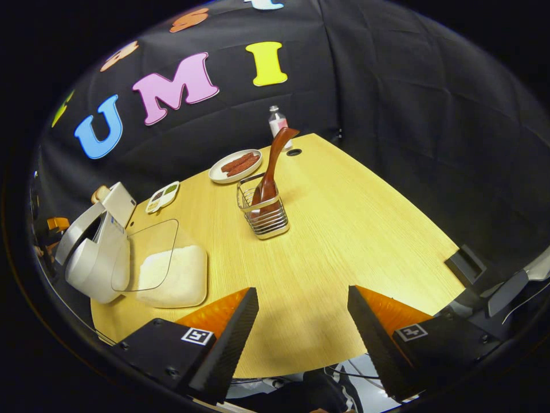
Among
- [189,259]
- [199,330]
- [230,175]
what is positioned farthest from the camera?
[230,175]

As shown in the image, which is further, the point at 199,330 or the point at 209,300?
the point at 209,300

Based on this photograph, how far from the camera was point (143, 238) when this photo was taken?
1.196 feet

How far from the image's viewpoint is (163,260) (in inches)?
14.59

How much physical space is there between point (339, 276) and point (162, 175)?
2.876 ft

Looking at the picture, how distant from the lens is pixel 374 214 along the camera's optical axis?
326 mm

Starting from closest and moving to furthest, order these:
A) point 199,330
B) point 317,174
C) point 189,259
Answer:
1. point 199,330
2. point 189,259
3. point 317,174

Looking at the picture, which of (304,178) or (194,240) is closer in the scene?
(194,240)

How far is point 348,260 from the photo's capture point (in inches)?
10.74

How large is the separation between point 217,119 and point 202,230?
1.876 ft

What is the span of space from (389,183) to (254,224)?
30.40 inches

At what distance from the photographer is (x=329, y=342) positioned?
177mm

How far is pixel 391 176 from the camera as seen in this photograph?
2.480 ft

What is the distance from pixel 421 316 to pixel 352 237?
24.8cm

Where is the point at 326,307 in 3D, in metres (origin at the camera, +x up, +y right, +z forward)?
(-0.167, 0.070, 0.222)

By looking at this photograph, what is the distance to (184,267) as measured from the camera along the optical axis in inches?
12.56

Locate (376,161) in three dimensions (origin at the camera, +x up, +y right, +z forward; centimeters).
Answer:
(26.7, 50.8, 80.6)

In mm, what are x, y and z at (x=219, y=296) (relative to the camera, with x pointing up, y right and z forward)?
(-181, -106, 286)

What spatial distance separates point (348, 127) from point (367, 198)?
2.382 feet

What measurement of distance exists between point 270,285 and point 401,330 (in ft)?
0.814

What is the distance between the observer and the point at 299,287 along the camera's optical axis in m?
0.262

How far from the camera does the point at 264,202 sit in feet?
1.013
